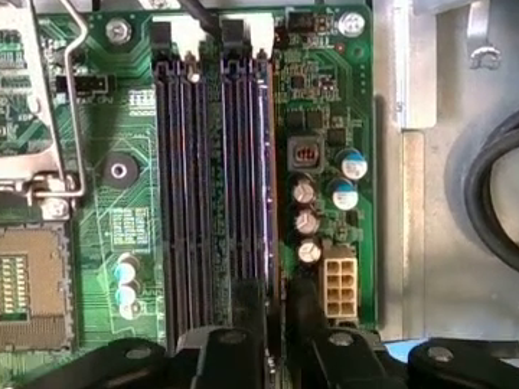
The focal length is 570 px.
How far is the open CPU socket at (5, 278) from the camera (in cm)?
18.8
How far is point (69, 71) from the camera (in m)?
0.159
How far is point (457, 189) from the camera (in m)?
0.196
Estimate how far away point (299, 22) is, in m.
0.173
